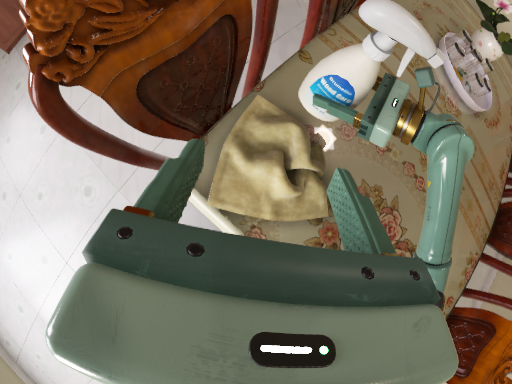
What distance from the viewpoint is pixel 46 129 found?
3.550 ft

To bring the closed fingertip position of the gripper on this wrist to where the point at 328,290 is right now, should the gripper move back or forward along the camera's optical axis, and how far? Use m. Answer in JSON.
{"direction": "back", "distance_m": 0.095}

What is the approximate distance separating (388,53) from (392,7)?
0.062 metres

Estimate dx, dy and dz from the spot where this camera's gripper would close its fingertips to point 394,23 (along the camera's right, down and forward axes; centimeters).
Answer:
(12.9, -15.1, 1.4)

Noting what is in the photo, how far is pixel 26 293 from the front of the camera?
39.68 inches

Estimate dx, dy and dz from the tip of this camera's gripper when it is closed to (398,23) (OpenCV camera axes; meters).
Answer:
(0.132, -0.150, 0.011)

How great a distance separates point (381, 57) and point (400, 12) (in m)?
0.067

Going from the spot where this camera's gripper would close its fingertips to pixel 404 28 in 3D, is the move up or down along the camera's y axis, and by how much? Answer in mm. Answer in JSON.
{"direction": "up", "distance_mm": 146}

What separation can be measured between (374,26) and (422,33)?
5.2 cm

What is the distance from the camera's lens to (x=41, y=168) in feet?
3.519

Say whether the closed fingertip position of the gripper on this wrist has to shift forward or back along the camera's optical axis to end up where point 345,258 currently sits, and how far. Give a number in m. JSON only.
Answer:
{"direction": "back", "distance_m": 0.085}

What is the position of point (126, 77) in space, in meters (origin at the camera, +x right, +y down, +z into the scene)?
(-0.180, -0.159, 0.269)

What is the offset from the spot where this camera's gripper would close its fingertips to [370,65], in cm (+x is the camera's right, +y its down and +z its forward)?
(13.3, -14.0, 9.0)

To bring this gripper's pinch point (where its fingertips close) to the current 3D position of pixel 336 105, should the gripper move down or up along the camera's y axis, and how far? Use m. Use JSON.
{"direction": "up", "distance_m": 0.112}

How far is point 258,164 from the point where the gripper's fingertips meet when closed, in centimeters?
29.0

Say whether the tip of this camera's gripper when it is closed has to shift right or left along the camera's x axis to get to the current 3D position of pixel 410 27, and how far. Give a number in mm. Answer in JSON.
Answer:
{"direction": "right", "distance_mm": 144}

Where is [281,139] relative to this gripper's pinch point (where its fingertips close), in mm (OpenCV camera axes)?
(42, -88, 313)

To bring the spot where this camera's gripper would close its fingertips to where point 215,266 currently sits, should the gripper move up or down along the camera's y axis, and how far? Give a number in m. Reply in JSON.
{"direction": "down", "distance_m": 0.035}

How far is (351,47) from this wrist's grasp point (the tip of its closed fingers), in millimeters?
225

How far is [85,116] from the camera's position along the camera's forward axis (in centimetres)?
112.8
